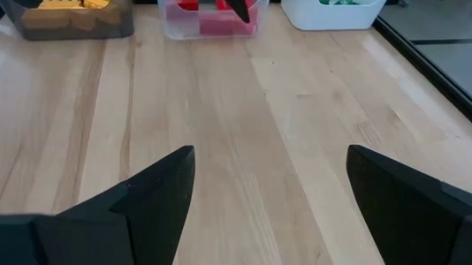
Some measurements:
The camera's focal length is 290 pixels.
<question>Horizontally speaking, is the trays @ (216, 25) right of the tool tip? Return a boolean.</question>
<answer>False</answer>
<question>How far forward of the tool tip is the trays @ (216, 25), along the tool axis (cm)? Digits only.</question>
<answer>39.4</answer>
